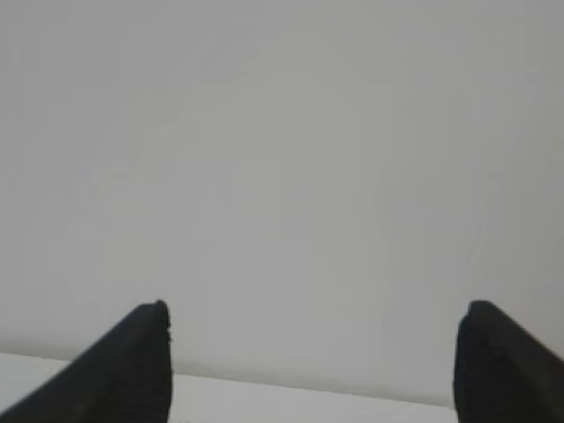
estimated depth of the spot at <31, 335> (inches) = 27.4
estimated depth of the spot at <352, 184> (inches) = 22.7
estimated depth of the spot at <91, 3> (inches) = 20.3
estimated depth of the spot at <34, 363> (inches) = 26.7
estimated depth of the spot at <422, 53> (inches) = 19.9
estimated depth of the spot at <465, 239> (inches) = 23.2
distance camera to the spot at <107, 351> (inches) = 3.8
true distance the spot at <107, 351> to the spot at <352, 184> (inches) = 19.4
